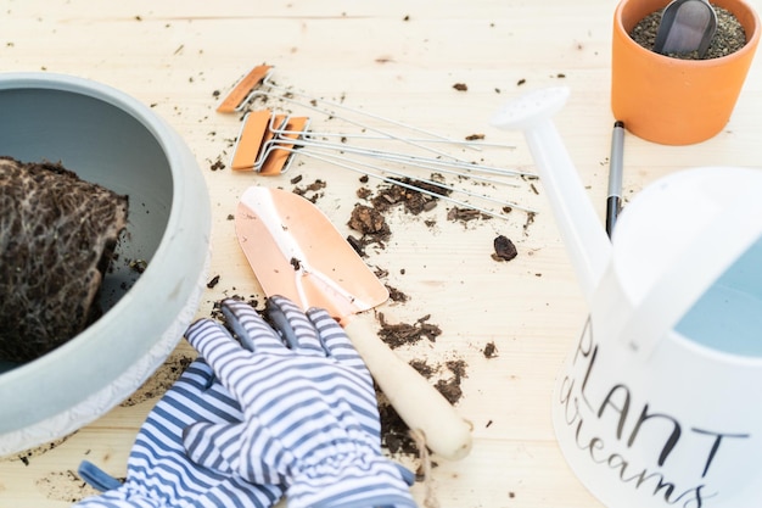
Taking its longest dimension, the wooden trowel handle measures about 12.4 cm.
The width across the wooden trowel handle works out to 2.9 cm.
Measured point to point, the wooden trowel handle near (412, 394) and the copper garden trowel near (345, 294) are 12.3 cm apart.
